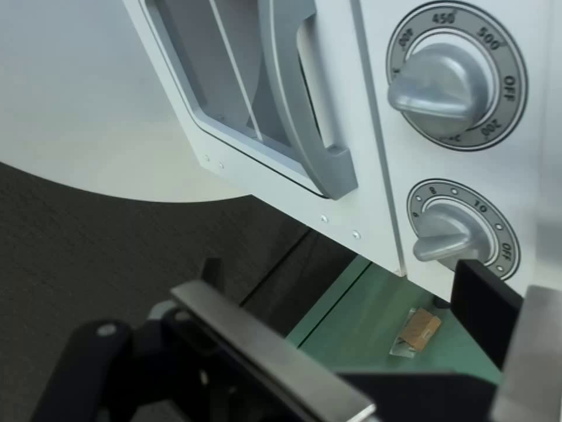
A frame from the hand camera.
> distance point 116,203 and point 507,228
Use m. Just the number.
1.218
> Give me the direct distance from point 24,288 to point 384,335. Use m. Just the number.
1.210
> Between point 310,208 and point 463,95, how far is it in m? Just the number.
0.174
> Along the viewing direction, how far away is point 463,95 in m? Just the number.
0.154
> Depth to point 116,203, please. Use m. Just the number.
1.253
> Need depth of point 384,335 from the camera. Use m. Just the number.
1.608
